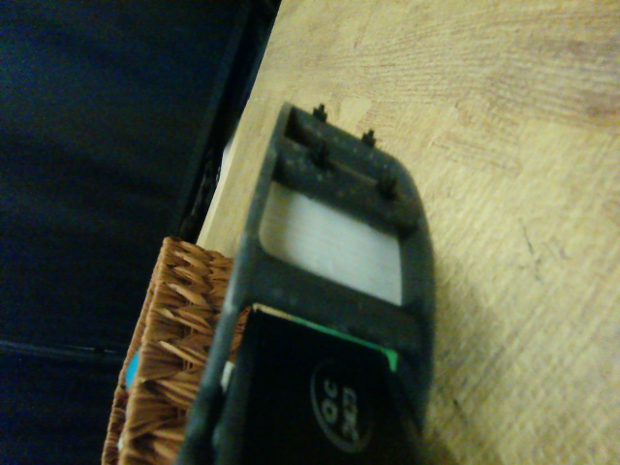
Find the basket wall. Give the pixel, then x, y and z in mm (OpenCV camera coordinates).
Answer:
(174,340), at (-67, 78, 160)

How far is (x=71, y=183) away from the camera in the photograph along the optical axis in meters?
0.47

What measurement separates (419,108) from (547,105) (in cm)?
5.5

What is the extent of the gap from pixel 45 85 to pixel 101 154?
0.13m

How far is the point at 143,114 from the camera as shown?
1.613 feet

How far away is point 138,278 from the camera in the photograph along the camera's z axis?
0.55 meters

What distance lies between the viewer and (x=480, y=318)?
0.271 ft

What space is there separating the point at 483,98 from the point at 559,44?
0.089ft

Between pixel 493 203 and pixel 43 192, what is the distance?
61.8 cm

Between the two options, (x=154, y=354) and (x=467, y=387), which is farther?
(x=154, y=354)

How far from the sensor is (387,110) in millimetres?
154

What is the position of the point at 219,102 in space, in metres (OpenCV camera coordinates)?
(-0.136, -0.217, 0.534)

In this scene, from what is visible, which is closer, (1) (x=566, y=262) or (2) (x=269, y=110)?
(1) (x=566, y=262)

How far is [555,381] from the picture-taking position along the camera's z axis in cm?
6.3

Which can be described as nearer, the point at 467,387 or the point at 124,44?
the point at 467,387

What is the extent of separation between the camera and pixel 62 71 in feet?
1.42

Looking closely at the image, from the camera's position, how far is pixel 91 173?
0.48 metres

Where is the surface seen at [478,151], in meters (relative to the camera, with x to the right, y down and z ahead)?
(0.073, -0.023, 0.100)
